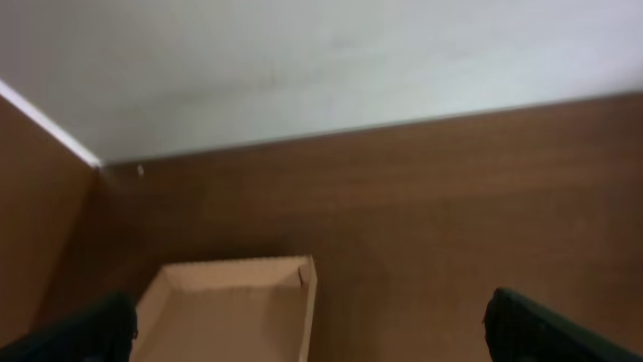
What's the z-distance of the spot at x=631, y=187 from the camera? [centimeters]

approximately 46.0 cm

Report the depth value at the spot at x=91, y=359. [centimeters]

approximately 7.8 cm

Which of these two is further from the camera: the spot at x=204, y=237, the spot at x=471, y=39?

the spot at x=204, y=237

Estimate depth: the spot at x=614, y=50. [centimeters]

approximately 48.4 cm

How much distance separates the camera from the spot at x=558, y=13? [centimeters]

approximately 44.0 cm

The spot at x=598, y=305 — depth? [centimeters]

approximately 40.0 cm

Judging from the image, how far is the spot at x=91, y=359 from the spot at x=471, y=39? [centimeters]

approximately 51.2 cm

